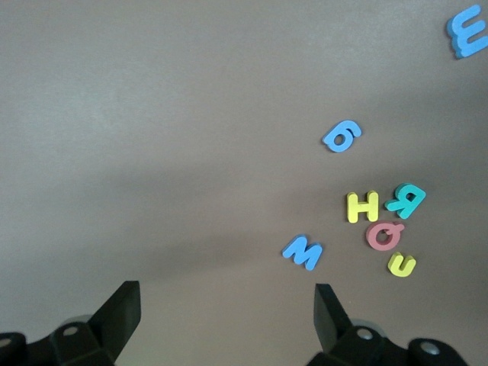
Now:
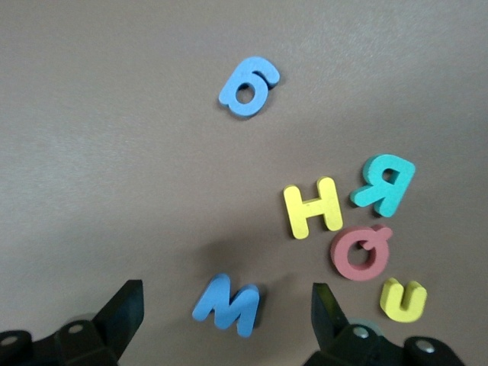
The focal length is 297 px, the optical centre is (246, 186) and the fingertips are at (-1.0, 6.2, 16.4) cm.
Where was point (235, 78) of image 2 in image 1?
[336, 131]
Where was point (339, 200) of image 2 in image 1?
[378, 205]
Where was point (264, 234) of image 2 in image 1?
[331, 217]
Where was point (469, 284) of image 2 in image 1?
[441, 262]
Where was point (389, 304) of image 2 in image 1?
[393, 266]
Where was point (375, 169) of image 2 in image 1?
[403, 192]
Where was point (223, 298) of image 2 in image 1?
[301, 248]
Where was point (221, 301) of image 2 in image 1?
[300, 249]
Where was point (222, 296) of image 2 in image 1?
[301, 246]
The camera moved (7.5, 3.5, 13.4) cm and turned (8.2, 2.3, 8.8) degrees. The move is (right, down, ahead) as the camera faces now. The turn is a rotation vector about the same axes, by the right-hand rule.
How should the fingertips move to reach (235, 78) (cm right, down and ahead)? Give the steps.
Match in image 1: (336, 131)
Lens distortion: small
Corrected for the turn = (336, 131) rotated by (-8.2, -2.3, -8.8) degrees = (316, 163)
Disparity in y = 163 − 78 = 85 px
Pixels from centre = 163 − 186 = -23 px
Depth = (focal length × move down − pixels from centre × move ahead) / disparity = (297 × 3.5 − (-23) × 13.4) / 85 = (1039.5 − (-308.2)) / 85 = 1347.7 / 85 = 15.9 cm
Right of the camera = (x − centre x) × depth / focal length = (235 − 246) × 15.9 / 297 = -0.6 cm
Down from the camera = (y − centre y) × depth / focal length = (78 − 186) × 15.9 / 297 = -5.8 cm
Offset = (right, down, depth) − fingertips = (-0.6, -5.8, 15.9) − (-1.0, 6.2, 16.4) = (0.4, -12.0, -0.5) cm
Would closing now pinch that exact spot? no
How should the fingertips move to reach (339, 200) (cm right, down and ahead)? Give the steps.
Match in image 1: (378, 205)
Lens distortion: small
Corrected for the turn = (378, 205) rotated by (-8.2, -2.3, -8.8) degrees = (370, 228)
Disparity in x = 370 − 339 = 31 px
Pixels from centre = 370 − 246 = 124 px
Depth = (focal length × move right − pixels from centre × move ahead) / disparity = (297 × 7.5 − 124 × 13.4) / 31 = (2227.5 − 1661.6) / 31 = 565.9 / 31 = 18.3 cm
Right of the camera = (x − centre x) × depth / focal length = (339 − 246) × 18.3 / 297 = 5.7 cm
Down from the camera = (y − centre y) × depth / focal length = (200 − 186) × 18.3 / 297 = 0.9 cm
Offset = (right, down, depth) − fingertips = (5.7, 0.9, 18.3) − (-1.0, 6.2, 16.4) = (6.7, -5.3, 1.9) cm
Would closing now pinch that exact spot? no
